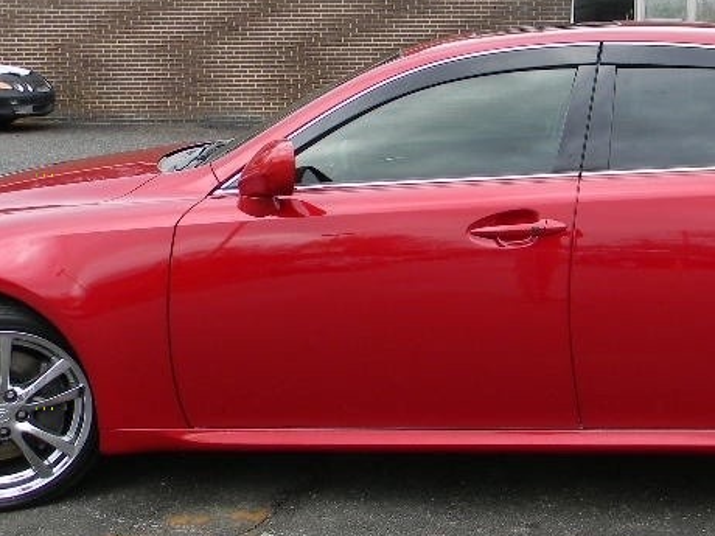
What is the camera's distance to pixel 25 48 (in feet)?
65.4

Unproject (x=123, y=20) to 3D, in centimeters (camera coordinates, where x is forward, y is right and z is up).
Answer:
(1970, -360, 385)

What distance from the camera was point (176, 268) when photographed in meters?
3.86

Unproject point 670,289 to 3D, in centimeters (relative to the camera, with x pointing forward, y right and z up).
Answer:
(359, 93, -7)

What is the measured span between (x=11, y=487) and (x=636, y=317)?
206 cm

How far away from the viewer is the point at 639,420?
374cm

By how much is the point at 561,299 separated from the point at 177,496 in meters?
1.48

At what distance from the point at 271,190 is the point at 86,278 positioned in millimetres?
646

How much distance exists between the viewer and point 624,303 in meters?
3.62

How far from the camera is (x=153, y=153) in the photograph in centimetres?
492

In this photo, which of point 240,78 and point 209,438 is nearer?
point 209,438

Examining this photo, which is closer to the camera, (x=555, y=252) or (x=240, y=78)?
(x=555, y=252)

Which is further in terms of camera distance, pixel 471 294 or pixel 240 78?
pixel 240 78

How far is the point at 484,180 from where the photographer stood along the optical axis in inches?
148

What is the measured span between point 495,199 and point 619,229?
0.38 m

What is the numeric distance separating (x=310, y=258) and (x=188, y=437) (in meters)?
0.71

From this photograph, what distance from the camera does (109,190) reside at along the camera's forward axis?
409cm

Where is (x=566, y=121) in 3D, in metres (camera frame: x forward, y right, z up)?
(3.79, 0.65, 0.46)

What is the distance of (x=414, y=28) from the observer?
19187 mm

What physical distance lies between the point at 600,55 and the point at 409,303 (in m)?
1.01

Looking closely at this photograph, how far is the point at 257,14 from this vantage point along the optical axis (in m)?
19.4
